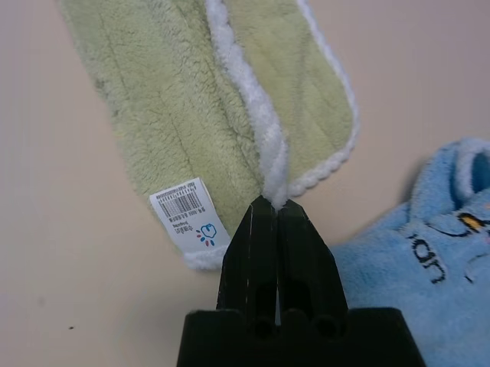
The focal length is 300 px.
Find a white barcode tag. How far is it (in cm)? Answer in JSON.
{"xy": [189, 216], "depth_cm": 13.8}
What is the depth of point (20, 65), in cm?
13.9
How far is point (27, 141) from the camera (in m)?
0.135
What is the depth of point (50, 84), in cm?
14.1
